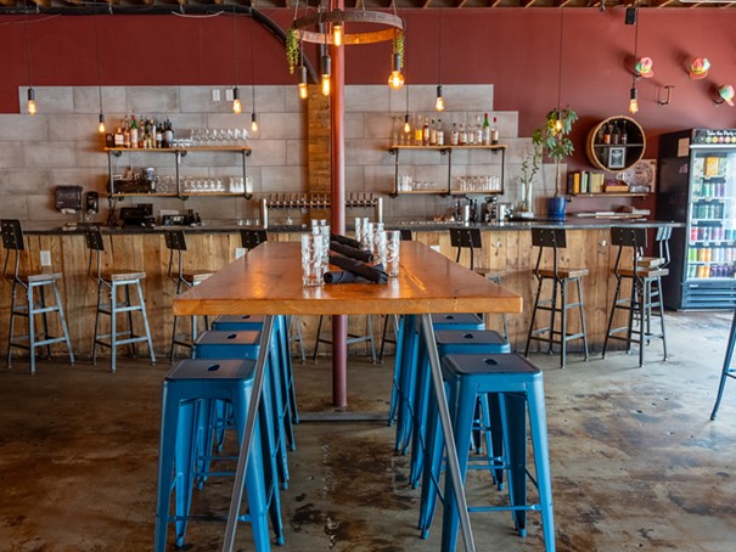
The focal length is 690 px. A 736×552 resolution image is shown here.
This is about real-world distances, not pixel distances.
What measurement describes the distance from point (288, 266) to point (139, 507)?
48.8 inches

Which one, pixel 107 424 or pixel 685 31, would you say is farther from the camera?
pixel 685 31

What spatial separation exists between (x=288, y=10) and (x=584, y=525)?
6.60 m

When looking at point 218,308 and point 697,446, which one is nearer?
point 218,308

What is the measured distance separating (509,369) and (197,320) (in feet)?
12.9

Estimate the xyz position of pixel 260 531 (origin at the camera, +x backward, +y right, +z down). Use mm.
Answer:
(-2212, -351, 840)

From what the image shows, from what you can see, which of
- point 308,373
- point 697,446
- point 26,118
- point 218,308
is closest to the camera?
point 218,308

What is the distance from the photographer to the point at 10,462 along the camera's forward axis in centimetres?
342

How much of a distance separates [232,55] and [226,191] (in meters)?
1.54

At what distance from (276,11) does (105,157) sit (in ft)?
8.33

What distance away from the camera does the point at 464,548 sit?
2611 mm

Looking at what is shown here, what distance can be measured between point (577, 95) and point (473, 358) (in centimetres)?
645

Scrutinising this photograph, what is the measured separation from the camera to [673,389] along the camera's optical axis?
4852 mm

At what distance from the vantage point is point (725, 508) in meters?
3.00

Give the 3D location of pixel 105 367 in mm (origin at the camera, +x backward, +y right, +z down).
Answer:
(-5354, -2092, 731)

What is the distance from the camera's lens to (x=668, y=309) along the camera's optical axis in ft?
26.5

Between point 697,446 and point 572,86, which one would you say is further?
point 572,86

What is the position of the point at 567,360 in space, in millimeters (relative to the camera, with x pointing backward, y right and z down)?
(-5642, 1618, 690)

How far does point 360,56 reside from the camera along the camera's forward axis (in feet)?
25.8

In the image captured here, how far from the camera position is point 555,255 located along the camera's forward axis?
5404 millimetres

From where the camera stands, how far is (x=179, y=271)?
18.1 feet

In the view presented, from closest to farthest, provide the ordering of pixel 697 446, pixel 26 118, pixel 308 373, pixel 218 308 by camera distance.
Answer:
1. pixel 218 308
2. pixel 697 446
3. pixel 308 373
4. pixel 26 118

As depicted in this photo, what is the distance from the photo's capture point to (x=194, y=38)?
7.73 meters
